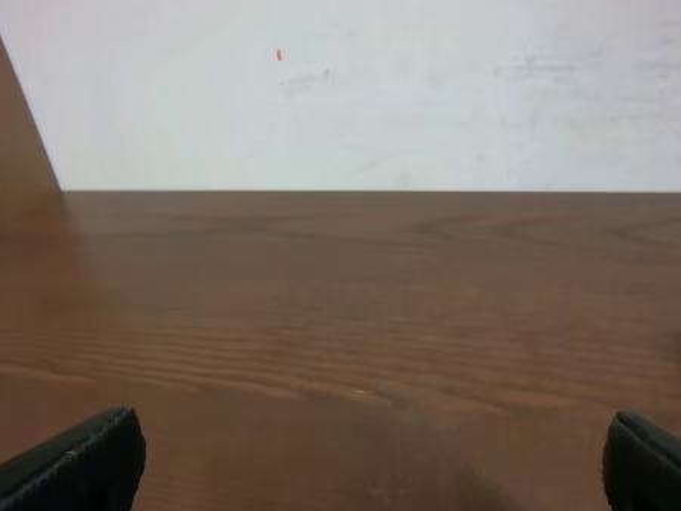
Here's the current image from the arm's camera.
<question>Is it pixel (119, 85) or pixel (192, 453) that's farther from the camera? Return JSON.</question>
<answer>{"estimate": "pixel (119, 85)"}</answer>
<question>How far from the camera would you say pixel (254, 329) is, in m? Roughly is fine. Return JSON.</question>
<answer>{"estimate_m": 0.40}</answer>
<question>Give me the range from the camera to pixel (90, 55). Use m. Roughly is fine. Return JSON.</question>
<answer>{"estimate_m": 0.61}</answer>
